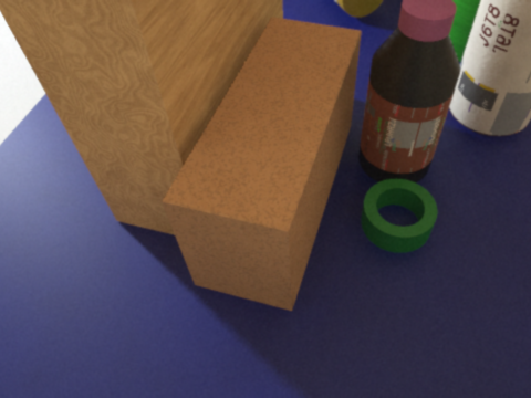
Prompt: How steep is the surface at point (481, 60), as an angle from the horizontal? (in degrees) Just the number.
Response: 90

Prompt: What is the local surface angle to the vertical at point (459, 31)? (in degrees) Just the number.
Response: 1

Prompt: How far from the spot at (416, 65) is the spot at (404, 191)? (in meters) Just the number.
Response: 0.088

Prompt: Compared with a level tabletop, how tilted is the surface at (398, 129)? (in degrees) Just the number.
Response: 90

